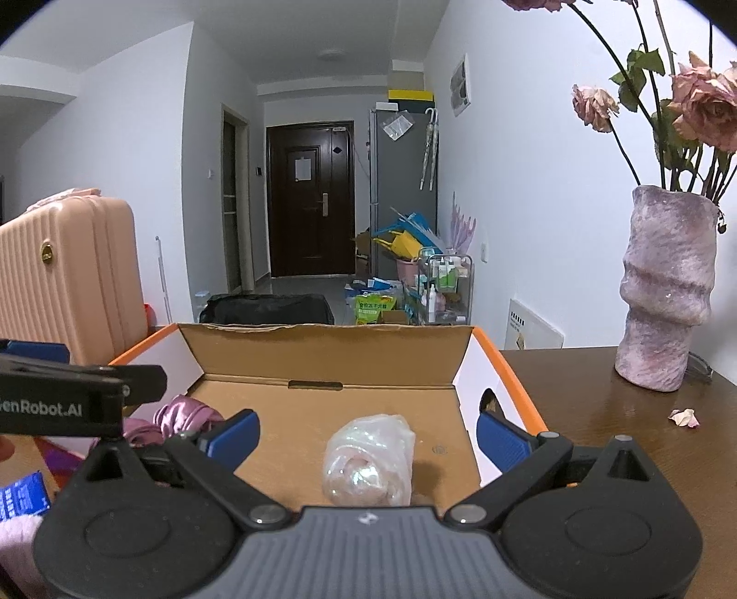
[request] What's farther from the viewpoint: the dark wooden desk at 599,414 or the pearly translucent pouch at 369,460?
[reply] the dark wooden desk
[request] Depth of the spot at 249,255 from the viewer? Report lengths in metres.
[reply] 3.75 m
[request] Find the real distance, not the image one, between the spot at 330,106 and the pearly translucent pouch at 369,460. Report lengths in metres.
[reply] 4.78 m
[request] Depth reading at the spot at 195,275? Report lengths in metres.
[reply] 2.55 m
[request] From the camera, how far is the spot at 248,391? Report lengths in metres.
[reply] 0.35 m
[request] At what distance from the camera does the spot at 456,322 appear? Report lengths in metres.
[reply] 1.93 m
